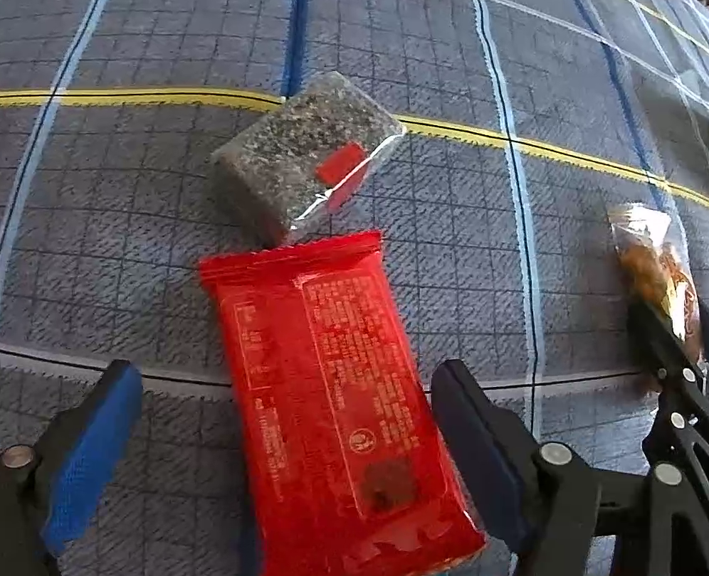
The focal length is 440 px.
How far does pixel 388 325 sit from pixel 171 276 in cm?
7.2

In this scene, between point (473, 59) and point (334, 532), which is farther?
point (473, 59)

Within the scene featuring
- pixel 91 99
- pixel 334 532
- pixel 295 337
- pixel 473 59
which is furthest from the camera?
pixel 473 59

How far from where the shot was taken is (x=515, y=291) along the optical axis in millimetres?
168

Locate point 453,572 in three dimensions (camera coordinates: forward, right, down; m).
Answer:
(0.136, 0.041, 0.106)

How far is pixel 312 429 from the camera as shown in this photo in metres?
0.113

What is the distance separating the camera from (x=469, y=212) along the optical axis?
171mm

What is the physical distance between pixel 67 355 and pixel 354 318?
0.095m

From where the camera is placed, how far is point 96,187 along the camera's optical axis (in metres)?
0.136

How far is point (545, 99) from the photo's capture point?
0.203 m

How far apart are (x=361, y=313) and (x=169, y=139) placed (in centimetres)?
9.7

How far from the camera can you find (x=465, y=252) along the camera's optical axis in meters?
0.166

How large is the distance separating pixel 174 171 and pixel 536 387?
0.161 meters

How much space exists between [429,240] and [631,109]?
0.191 metres

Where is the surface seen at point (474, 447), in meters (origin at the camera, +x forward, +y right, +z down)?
(0.089, 0.027, 0.035)

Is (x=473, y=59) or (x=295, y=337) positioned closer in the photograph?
(x=295, y=337)

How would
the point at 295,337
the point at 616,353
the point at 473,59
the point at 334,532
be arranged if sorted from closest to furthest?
the point at 334,532 → the point at 295,337 → the point at 616,353 → the point at 473,59

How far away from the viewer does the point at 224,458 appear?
0.127m

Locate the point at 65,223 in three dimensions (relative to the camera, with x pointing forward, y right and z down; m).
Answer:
(0.131, -0.103, -0.022)

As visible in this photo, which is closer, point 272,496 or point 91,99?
point 272,496

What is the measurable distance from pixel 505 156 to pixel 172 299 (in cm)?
15.2

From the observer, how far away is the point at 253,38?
16.8cm

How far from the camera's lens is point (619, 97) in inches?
8.89
